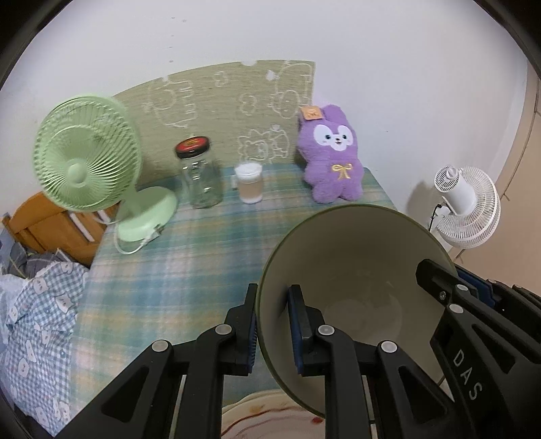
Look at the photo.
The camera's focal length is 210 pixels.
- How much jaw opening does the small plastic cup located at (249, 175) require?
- 2.0 in.
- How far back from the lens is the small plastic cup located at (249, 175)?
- 15.0 in.
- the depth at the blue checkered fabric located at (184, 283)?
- 12.3 in.
